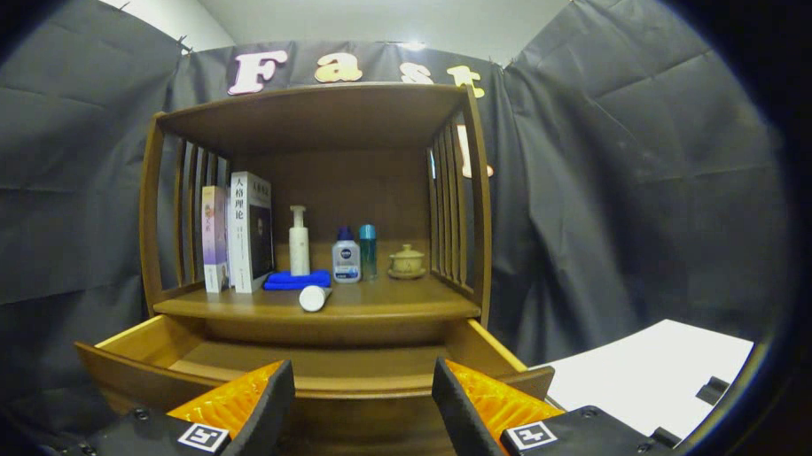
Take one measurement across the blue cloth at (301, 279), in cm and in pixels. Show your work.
Physical size ~ 13.3 cm
Opposite edges: (265, 281), (330, 279)
Size in the image = sqrt((330 - 265)**2 + (281 - 279)**2) = 65 px
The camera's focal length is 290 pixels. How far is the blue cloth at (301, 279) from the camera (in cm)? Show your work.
Distance = focal length * physical size / size in the image = 290 * 13.3 / 65 = 59.3 cm
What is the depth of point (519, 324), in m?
1.077
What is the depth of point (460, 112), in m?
0.459
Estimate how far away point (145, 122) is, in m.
0.816
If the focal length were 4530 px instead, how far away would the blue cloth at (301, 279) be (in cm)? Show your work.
Distance = focal length * physical size / size in the image = 4530 * 13.3 / 65 = 926.9 cm
